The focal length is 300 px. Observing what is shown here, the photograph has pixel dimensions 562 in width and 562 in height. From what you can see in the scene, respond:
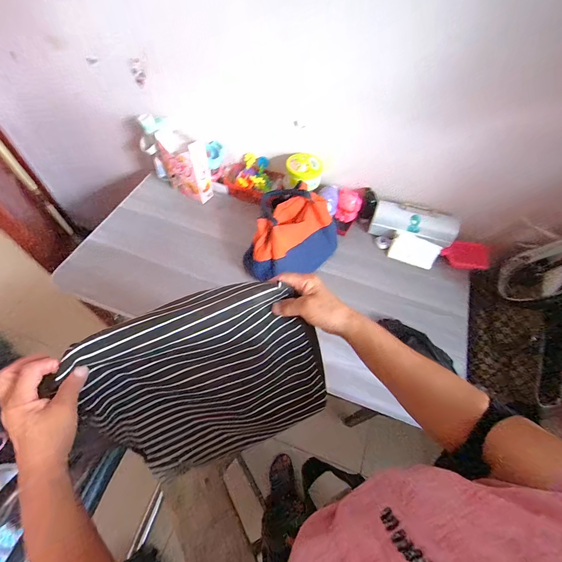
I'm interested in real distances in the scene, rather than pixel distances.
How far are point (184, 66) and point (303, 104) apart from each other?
380mm

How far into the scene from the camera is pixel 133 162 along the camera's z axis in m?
1.111

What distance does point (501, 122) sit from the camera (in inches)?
26.16

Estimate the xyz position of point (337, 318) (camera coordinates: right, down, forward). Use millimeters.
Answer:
(72, 48, 375)

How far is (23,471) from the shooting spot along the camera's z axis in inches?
11.41

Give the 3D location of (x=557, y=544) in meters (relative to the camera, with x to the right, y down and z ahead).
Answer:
(0.167, 0.159, 0.176)

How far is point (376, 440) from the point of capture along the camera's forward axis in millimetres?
1211

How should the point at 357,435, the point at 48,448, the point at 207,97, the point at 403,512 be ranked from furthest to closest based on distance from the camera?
the point at 357,435 → the point at 207,97 → the point at 48,448 → the point at 403,512

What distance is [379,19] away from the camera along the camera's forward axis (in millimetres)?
677

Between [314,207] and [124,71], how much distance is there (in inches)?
29.54

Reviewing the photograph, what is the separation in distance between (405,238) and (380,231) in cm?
7.0

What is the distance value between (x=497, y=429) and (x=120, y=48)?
1234mm

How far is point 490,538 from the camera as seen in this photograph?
0.196 metres

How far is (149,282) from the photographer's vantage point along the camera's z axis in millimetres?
771

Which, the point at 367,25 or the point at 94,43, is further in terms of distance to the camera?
the point at 94,43

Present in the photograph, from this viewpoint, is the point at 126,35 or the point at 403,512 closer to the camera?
the point at 403,512

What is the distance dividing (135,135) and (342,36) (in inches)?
27.07

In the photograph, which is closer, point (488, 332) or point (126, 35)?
point (488, 332)

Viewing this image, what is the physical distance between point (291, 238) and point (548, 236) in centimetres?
60.9

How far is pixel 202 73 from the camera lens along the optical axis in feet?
3.012

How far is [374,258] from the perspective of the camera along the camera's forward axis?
82.3 centimetres

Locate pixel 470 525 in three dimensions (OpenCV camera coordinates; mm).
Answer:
(137, 176, 211)

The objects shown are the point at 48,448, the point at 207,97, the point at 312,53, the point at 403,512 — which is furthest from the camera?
the point at 207,97
